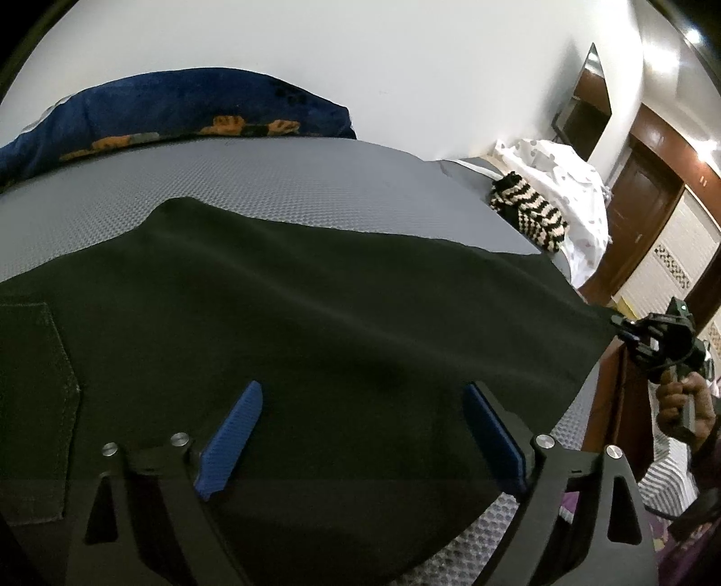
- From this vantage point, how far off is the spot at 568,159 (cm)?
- 86cm
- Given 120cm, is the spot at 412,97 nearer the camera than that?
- Yes
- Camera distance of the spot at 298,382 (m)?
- 0.13m
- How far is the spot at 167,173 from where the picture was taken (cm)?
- 22cm
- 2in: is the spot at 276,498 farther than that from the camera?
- Yes
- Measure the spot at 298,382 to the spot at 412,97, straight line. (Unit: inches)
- 29in
